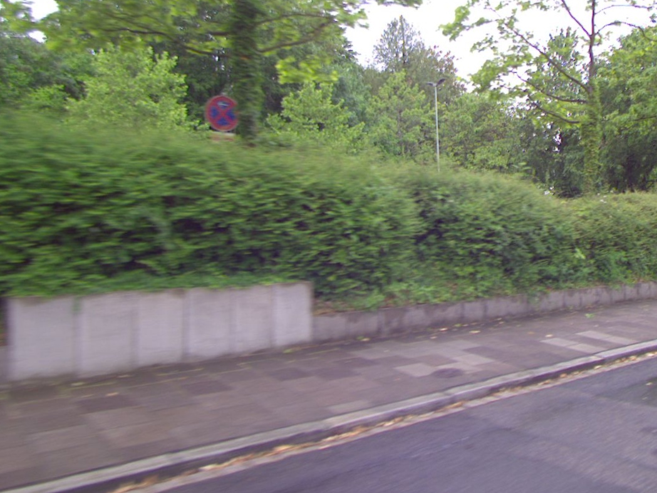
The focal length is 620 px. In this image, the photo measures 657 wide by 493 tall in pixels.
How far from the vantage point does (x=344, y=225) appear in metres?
7.71

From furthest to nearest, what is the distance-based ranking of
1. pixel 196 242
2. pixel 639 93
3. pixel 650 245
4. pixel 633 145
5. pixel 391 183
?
pixel 633 145 > pixel 639 93 > pixel 650 245 > pixel 391 183 > pixel 196 242

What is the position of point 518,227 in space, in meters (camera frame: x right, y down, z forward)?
(3.01, -0.29, 9.51)

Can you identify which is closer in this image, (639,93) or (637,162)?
(639,93)

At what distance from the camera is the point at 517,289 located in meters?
9.60

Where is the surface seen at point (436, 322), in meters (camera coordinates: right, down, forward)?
(1.50, 1.02, 8.50)

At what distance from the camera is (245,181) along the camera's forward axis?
278 inches

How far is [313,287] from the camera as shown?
7458 millimetres

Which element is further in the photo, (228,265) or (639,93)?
(639,93)

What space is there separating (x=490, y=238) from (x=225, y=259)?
4.27 meters

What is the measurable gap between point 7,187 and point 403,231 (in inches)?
176

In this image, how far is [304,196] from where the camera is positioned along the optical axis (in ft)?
24.1

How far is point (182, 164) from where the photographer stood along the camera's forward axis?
6.72 metres

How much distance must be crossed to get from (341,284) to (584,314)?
4.15 meters

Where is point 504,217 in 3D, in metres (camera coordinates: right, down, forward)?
(2.80, -0.44, 9.60)

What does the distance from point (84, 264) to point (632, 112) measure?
1847 cm

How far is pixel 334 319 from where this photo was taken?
24.9 feet

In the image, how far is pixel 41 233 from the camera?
239 inches

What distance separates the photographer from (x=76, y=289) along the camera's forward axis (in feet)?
19.8

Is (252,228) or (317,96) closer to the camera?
(252,228)

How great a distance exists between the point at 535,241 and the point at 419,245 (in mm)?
2007

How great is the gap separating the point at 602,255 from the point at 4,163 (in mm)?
9594

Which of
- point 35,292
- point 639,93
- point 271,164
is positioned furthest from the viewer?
point 639,93
